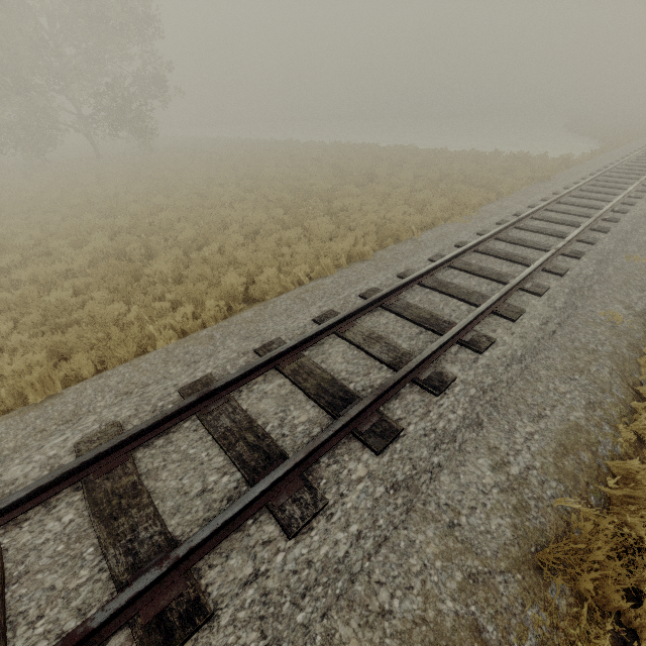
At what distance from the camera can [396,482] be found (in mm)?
3367

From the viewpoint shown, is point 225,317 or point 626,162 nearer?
point 225,317

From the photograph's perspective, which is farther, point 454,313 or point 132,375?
point 454,313

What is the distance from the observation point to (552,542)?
3.08 meters

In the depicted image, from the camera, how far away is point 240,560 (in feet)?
9.18

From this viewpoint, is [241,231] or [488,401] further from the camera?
[241,231]

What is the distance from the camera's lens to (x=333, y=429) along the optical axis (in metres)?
3.60

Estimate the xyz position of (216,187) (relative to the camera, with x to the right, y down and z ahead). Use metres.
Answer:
(-5.01, -6.39, 15.20)

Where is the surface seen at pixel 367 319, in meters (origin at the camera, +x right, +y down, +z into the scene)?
(0.81, -0.06, 5.79)

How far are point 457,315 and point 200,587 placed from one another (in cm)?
520

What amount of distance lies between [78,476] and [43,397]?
2.08 meters

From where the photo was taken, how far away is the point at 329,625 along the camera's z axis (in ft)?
8.37

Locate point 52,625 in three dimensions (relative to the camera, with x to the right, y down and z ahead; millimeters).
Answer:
(-2070, 2318, 2477)

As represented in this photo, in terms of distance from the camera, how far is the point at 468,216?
11031 mm

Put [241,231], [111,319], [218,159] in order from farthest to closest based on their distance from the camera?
[218,159] → [241,231] → [111,319]

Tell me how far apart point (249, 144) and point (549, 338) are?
33971mm

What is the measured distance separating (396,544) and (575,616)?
1669 mm

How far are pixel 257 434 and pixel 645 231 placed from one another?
40.1 feet

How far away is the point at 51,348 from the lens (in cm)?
588

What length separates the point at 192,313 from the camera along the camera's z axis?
23.4 feet

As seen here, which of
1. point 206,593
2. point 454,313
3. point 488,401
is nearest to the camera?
point 206,593
